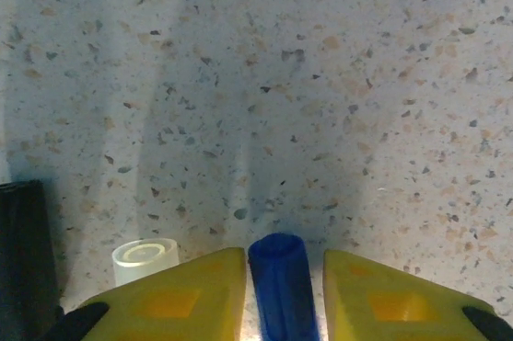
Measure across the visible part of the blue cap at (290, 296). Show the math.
True size ≈ 1.5 cm
Edges: (257, 302), (312, 293)
Size in the image = √((312 - 257)² + (302 - 293)²) = 56 px
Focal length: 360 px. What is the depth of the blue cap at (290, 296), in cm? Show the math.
Distance from the camera = focal length × true size / size in the image = 360 × 1.5 / 56 = 9.6 cm
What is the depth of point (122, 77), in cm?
8.8
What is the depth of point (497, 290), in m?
0.104
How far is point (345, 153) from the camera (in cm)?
9.5
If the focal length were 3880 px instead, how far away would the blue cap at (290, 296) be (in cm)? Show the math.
Distance from the camera = focal length × true size / size in the image = 3880 × 1.5 / 56 = 103.9 cm
